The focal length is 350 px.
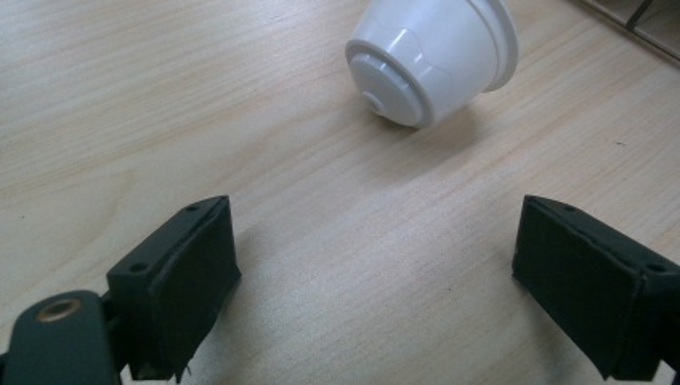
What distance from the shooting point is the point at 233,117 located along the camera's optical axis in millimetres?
136

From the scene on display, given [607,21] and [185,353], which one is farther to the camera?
[607,21]

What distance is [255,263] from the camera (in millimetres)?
108

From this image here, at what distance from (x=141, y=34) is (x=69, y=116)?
0.050m

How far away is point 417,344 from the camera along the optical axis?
9.7 cm

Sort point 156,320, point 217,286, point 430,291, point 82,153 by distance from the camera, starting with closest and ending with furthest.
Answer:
point 156,320 < point 217,286 < point 430,291 < point 82,153

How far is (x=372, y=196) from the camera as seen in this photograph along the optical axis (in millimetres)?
119

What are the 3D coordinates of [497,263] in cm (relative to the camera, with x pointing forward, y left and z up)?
(10.8, -4.9, -2.2)

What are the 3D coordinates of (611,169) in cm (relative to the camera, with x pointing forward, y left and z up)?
(12.3, -9.7, 0.8)

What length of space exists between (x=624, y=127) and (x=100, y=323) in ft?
0.564

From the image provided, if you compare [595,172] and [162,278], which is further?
[595,172]

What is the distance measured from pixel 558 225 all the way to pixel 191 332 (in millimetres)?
81

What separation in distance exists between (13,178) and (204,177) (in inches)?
2.69

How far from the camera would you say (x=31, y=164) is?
126 mm

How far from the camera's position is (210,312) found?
3.13 inches

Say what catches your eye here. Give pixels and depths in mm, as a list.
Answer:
- white coffee capsule [432,58]: 98 mm

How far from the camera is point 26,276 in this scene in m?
0.107

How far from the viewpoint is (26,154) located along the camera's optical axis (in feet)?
0.420
